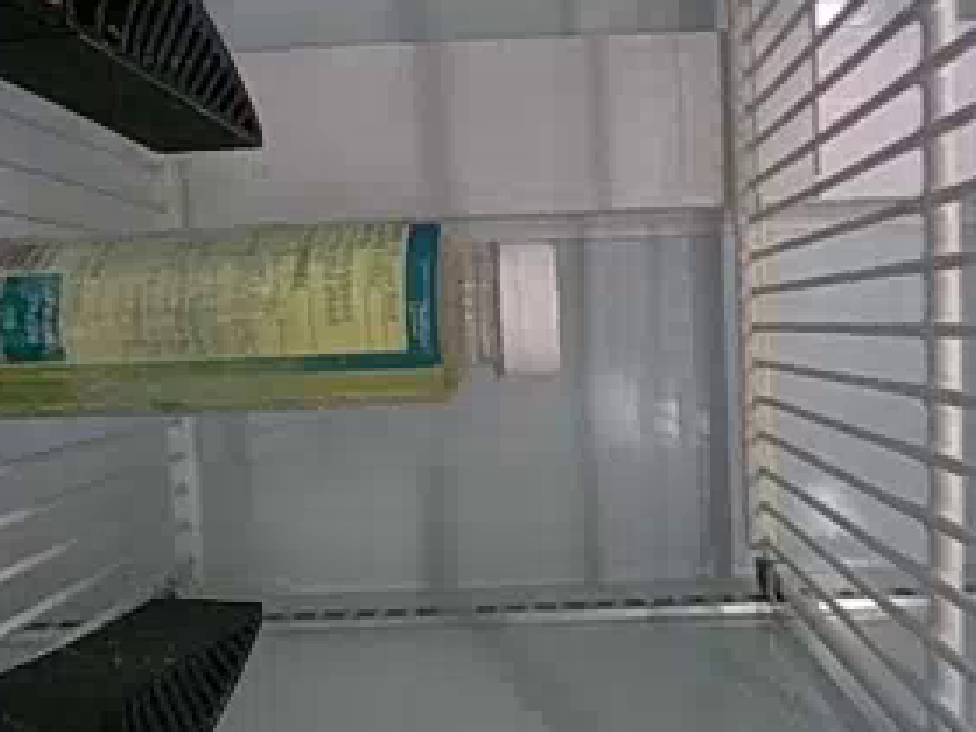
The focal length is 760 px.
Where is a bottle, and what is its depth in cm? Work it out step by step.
Position in the image: (264, 316)
Edges: (238, 230), (244, 408)
Apparent size = √((244 − 238)² + (408 − 230)²) = 178 px
Physical size ≈ 5.2 cm
Depth = focal length × physical size ÷ apparent size = 760 × 5.2 ÷ 178 = 22.2 cm
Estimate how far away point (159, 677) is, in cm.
13.5
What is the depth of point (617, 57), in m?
0.367
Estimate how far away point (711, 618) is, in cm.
34.3
